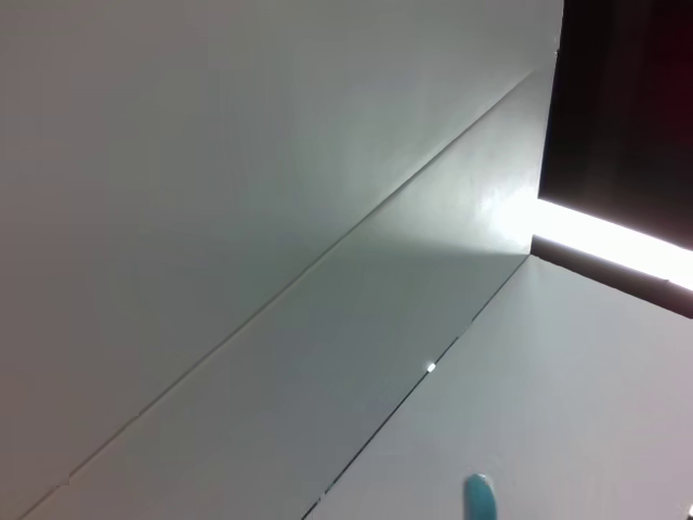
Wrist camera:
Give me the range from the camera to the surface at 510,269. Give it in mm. About 1248 millimeters.
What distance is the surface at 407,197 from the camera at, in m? About 0.810 meters.
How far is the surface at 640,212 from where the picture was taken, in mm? About 3346 millimeters.
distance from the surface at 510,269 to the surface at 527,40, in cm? About 45.9 centimeters.
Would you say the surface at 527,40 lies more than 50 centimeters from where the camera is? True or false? True.
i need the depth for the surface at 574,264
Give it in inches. About 135.2 inches.
